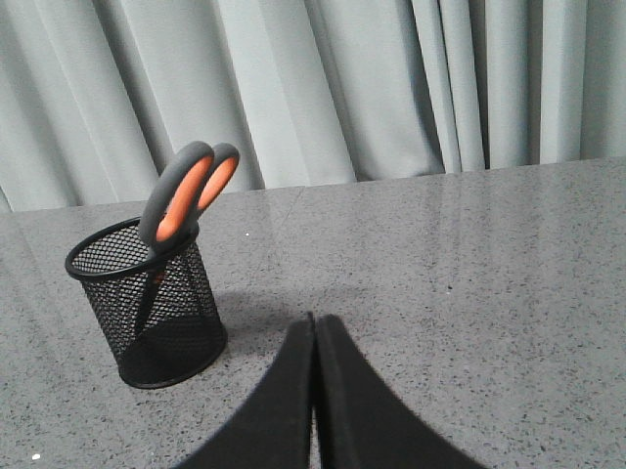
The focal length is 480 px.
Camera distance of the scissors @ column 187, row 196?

11.0 in.

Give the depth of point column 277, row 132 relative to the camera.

25.0 in.

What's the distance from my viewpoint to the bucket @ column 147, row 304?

12.2 in.

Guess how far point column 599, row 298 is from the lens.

13.3 in.

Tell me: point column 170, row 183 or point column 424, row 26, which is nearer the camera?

Point column 170, row 183.

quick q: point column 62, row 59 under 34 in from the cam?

Yes.

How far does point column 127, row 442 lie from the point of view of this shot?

11.7 in.

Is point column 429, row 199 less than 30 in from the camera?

Yes.

